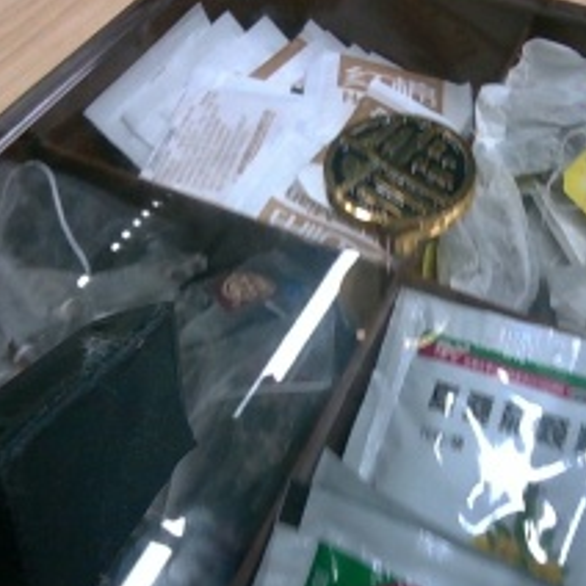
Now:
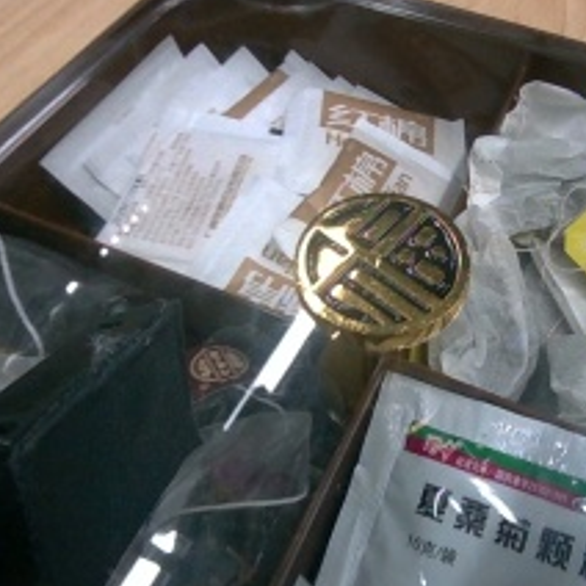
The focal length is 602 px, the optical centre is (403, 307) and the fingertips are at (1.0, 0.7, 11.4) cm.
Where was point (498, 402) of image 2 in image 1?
[502, 312]
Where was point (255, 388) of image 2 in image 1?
[282, 306]
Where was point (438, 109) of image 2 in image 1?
[446, 74]
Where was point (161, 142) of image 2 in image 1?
[191, 99]
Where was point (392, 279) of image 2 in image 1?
[407, 182]
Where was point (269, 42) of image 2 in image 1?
[290, 10]
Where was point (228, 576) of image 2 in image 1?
[258, 457]
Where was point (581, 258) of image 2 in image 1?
[579, 196]
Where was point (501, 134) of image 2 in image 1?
[505, 84]
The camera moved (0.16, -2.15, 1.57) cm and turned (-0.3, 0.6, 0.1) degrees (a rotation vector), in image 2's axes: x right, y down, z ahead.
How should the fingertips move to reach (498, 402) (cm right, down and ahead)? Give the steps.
Same point in image 1: (502, 312)
Lens distortion: small
Without the rotation = (502, 312) rotated by (0.3, -0.6, -0.1) degrees = (496, 309)
Parallax in y = 309 - 402 = -93 px
Pixels from centre = 309 - 307 = 2 px
Depth = (focal length * move down - pixels from centre * move ahead) / parallax = (602 * (-2.15) - 2 * 1.57) / (-93) = (-1294.3 - 3.14) / (-93) = -1297.44 / (-93) = 14.0 cm
Right of the camera = (x - centre x) * depth / focal length = (498 - 403) * 14.0 / 602 = 2.2 cm
Down from the camera = (y - centre y) * depth / focal length = (402 - 307) * 14.0 / 602 = 2.2 cm
Offset = (right, down, depth) - fingertips = (2.2, 2.2, 14.0) - (1.0, 0.7, 11.4) = (1.2, 1.5, 2.6) cm
Is that point where the fingertips would close? no
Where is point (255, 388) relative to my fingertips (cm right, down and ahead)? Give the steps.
Same point in image 1: (282, 306)
Lens distortion: small
Without the rotation = (282, 306) rotated by (0.3, -0.6, -0.1) degrees = (275, 303)
Parallax in y = 303 - 388 = -85 px
Pixels from centre = 303 - 307 = -4 px
Depth = (focal length * move down - pixels from centre * move ahead) / parallax = (602 * (-2.15) - (-4) * 1.57) / (-85) = (-1294.3 - (-6.28)) / (-85) = -1288.02 / (-85) = 15.2 cm
Right of the camera = (x - centre x) * depth / focal length = (255 - 403) * 15.2 / 602 = -3.7 cm
Down from the camera = (y - centre y) * depth / focal length = (388 - 307) * 15.2 / 602 = 2.0 cm
Offset = (right, down, depth) - fingertips = (-3.7, 2.0, 15.2) - (1.0, 0.7, 11.4) = (-4.7, 1.3, 3.8) cm
Is that point where the fingertips would close? no
